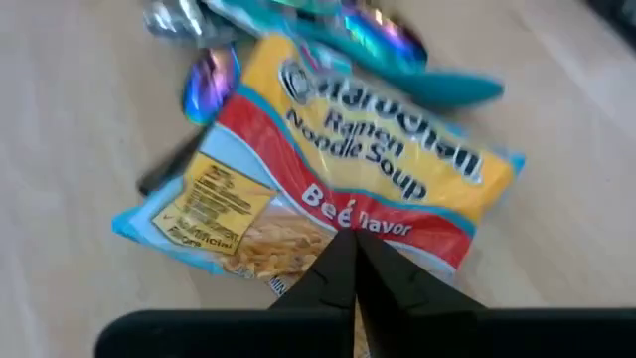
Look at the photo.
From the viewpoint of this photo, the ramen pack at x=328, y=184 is 118 millimeters away.
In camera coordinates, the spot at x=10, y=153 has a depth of 174 millimeters.
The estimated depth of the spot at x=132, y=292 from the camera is 151 millimeters.
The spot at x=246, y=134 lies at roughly 117 millimeters from the camera.
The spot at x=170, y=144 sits 176 millimeters from the camera.
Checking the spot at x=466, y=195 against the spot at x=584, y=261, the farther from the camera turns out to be the spot at x=584, y=261.
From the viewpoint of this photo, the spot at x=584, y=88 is 188 millimeters away.
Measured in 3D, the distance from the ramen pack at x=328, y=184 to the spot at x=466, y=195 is 53 millimeters.
